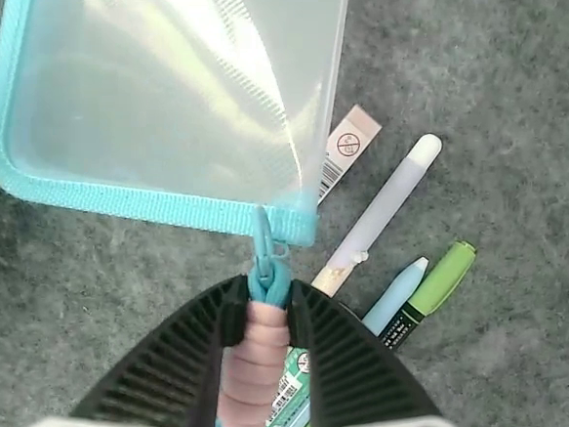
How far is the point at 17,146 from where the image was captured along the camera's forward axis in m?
0.201

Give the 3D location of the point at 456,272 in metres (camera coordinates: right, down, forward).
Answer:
(0.084, 0.029, 0.212)

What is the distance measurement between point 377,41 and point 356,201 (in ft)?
0.242

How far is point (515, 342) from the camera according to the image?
0.225 m

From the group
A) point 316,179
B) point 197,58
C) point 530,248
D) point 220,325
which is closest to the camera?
point 220,325

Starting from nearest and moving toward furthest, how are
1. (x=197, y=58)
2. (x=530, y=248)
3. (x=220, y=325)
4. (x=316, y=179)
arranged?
(x=220, y=325) < (x=316, y=179) < (x=197, y=58) < (x=530, y=248)

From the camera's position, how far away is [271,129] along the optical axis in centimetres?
18.5

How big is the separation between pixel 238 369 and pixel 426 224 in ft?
0.424

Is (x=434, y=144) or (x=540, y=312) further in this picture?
(x=540, y=312)

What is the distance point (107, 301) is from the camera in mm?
219

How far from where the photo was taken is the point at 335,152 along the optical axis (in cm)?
19.1

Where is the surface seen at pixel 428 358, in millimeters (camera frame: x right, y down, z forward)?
(75, 75, 226)

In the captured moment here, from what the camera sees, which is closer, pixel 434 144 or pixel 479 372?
pixel 434 144

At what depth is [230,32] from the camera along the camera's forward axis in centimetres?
19.4

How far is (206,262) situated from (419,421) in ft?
0.500

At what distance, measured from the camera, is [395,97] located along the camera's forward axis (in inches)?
8.09

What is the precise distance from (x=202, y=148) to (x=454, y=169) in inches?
4.71

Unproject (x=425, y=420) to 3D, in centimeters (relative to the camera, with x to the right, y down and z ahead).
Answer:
(2.5, 3.7, 7.8)

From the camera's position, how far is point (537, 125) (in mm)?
209

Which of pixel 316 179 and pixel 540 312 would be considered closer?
pixel 316 179

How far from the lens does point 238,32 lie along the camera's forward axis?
0.193 metres

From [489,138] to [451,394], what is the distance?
133mm

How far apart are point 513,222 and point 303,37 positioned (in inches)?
5.31
